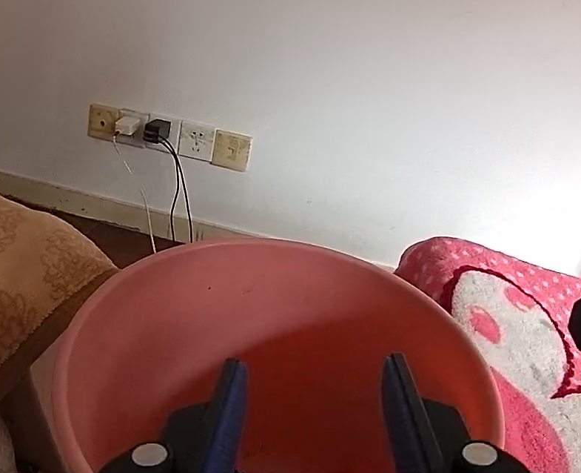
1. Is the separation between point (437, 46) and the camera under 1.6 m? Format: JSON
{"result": true}
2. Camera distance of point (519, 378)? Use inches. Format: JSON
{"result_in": 10.5}
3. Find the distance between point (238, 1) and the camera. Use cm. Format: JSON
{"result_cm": 88.4}
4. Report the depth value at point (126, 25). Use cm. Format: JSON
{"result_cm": 93.9}
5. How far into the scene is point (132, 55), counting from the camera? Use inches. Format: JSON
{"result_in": 38.3}
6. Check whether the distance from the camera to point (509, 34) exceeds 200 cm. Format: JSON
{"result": false}
